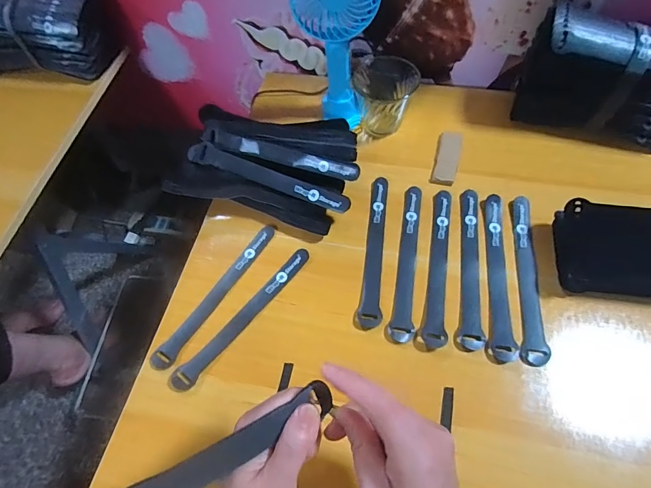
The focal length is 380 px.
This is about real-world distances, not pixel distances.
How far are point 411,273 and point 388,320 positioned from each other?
66 millimetres

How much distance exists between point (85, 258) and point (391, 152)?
997 millimetres

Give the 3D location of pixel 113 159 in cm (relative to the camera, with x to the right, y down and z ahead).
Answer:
(-64.3, -25.8, 115.3)

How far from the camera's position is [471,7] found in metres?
0.550

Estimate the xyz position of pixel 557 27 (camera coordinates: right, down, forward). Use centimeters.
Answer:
(29.0, -27.1, 47.7)

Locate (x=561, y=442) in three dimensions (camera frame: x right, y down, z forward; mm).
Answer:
(222, 187, 357)

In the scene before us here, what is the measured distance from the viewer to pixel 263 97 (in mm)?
626

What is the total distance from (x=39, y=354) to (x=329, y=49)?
30.96 inches

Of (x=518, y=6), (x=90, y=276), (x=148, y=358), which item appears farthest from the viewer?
(x=90, y=276)

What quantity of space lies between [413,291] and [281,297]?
0.500 ft

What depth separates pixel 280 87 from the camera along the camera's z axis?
2.094 feet

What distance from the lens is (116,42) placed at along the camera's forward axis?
66.5cm

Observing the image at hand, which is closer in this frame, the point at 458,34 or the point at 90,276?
the point at 458,34

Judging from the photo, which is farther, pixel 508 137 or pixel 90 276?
pixel 90 276

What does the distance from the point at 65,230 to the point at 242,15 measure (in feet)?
2.854

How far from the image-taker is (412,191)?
1.657 feet

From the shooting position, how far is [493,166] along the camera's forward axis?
1.715ft

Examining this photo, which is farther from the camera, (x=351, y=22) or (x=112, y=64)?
(x=112, y=64)

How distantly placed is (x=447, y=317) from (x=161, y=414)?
315mm

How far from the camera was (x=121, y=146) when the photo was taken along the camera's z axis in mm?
1154

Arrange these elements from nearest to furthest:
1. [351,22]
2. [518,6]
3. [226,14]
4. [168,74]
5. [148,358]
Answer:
[148,358], [351,22], [518,6], [226,14], [168,74]

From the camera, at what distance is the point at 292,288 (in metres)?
0.447

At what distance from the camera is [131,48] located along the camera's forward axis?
696mm
